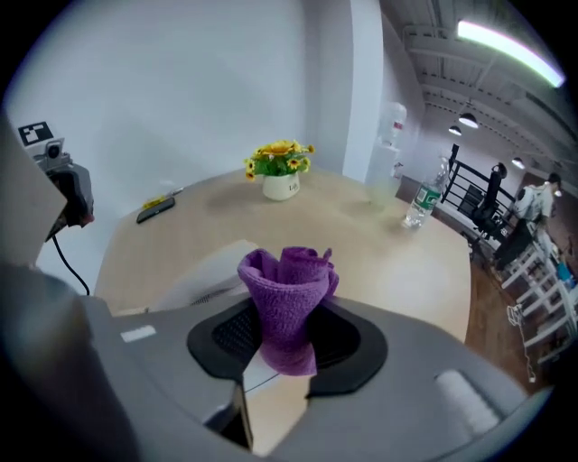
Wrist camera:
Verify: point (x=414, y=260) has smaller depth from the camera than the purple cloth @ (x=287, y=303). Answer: Nope
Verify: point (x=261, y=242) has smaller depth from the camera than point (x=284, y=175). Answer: Yep
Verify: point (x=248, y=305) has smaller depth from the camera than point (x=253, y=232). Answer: Yep
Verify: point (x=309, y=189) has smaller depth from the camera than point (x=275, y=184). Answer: Nope
